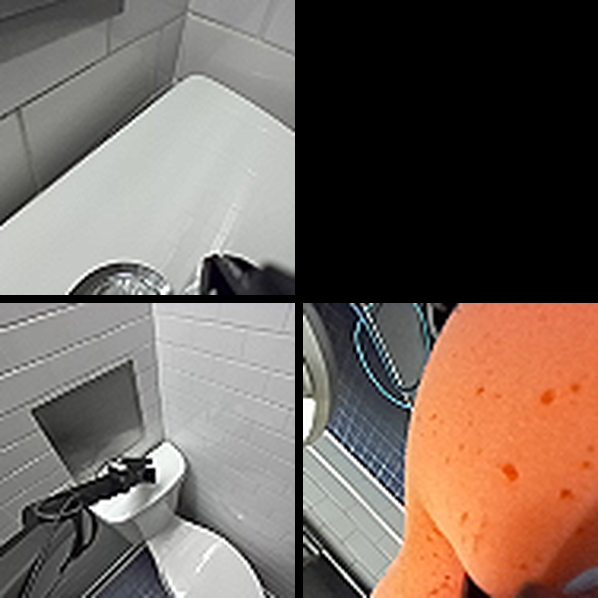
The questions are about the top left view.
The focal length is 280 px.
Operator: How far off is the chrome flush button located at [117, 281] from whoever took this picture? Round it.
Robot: I'd estimate 6 in.
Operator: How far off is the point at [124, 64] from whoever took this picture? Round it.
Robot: I'd estimate 10 in.
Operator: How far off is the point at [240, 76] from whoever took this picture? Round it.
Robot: I'd estimate 12 in.
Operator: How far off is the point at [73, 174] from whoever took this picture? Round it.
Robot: I'd estimate 8 in.
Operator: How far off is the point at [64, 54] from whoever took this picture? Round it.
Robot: I'd estimate 7 in.
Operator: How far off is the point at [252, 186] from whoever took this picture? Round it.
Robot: I'd estimate 8 in.
